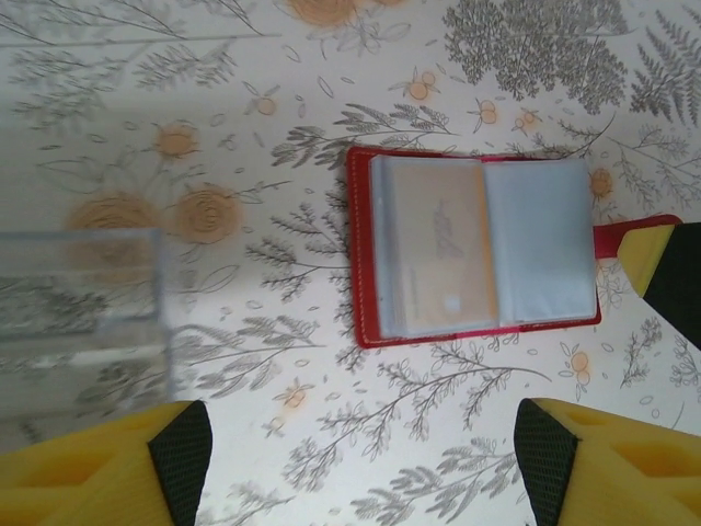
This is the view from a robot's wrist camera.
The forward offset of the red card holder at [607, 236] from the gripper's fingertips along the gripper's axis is 18 centimetres.
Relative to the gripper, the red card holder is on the right.
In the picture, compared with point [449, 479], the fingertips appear higher.
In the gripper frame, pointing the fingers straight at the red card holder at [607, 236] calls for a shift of 16 centimetres right and 3 centimetres down.
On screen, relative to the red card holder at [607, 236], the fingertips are lower.
